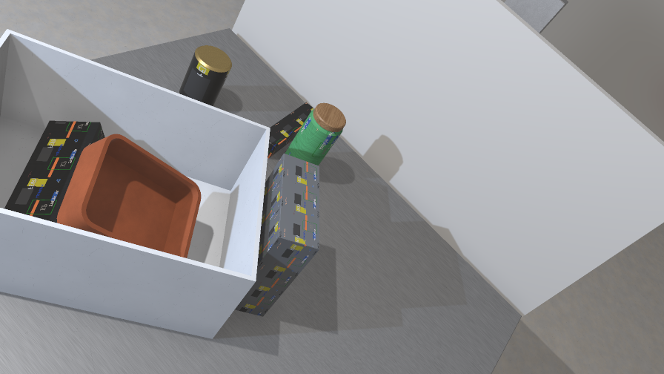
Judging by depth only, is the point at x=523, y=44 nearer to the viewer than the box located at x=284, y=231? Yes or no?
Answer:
No
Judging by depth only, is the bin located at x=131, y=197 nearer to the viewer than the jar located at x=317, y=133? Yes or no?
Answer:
Yes
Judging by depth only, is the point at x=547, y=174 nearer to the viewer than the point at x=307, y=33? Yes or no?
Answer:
Yes
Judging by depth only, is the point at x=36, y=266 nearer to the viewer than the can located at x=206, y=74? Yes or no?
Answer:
Yes
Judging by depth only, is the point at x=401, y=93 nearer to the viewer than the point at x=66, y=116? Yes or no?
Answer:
No
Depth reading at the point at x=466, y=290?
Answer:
1162 mm
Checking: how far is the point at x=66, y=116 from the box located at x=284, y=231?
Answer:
424 mm
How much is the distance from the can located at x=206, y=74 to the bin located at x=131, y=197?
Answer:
333 mm
